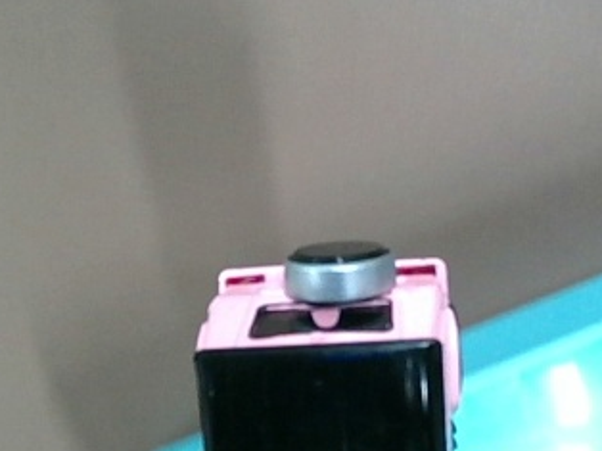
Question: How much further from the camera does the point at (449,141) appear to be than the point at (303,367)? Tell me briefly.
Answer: Something like 22.8 centimeters.

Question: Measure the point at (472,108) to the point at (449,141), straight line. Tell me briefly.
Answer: Best guess: 1.9 centimeters.

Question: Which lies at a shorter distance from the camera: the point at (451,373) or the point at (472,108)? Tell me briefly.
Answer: the point at (451,373)

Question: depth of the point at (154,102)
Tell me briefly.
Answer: The depth is 36.9 centimeters.

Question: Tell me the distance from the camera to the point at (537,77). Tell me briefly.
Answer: It's about 35.2 centimeters away.

